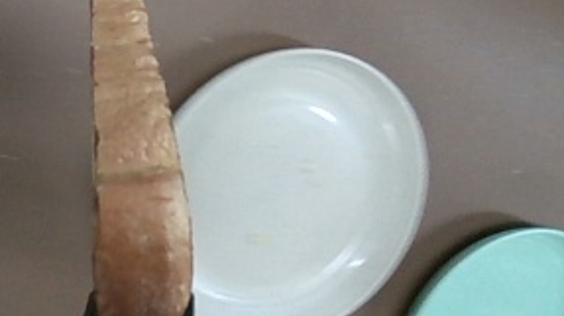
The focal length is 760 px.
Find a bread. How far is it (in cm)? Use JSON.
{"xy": [144, 244], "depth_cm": 13.5}
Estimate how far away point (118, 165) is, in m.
0.149
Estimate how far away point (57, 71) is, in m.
0.444
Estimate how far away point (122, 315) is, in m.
0.135
